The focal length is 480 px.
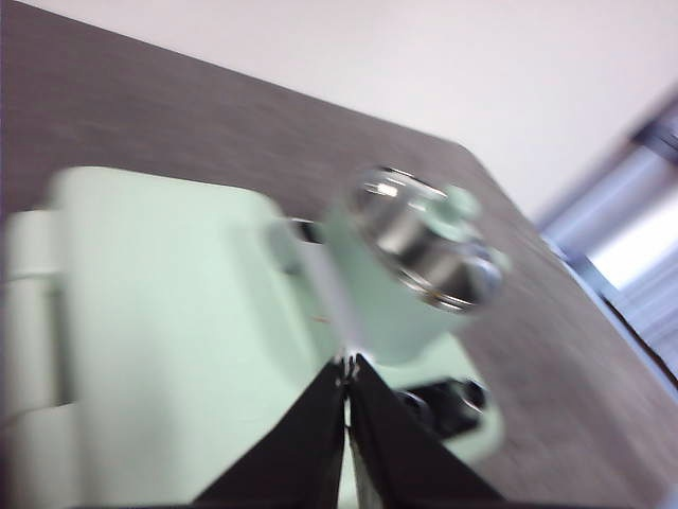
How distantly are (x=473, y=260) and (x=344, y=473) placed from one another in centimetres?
20.6

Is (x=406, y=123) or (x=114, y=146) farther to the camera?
(x=406, y=123)

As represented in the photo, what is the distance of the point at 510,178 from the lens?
1.326m

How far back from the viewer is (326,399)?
3.80 inches

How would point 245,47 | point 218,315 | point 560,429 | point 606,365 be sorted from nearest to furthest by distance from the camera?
1. point 218,315
2. point 560,429
3. point 245,47
4. point 606,365

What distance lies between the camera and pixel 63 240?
281 mm

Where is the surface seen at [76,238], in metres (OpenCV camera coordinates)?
(-0.158, -0.010, 0.282)

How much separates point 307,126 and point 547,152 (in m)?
0.816

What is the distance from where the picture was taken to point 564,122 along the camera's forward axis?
122.9 centimetres

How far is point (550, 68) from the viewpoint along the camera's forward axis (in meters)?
1.040

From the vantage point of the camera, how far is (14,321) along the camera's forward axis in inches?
9.80

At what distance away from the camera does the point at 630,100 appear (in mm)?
1273

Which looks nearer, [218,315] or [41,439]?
[41,439]

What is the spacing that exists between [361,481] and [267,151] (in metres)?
0.573

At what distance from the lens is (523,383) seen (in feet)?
1.973

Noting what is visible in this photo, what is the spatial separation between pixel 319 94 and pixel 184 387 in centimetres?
68.6

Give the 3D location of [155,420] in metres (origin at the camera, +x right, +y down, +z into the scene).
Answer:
(-0.094, 0.081, 0.238)

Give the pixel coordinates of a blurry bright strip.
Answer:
(636,227)
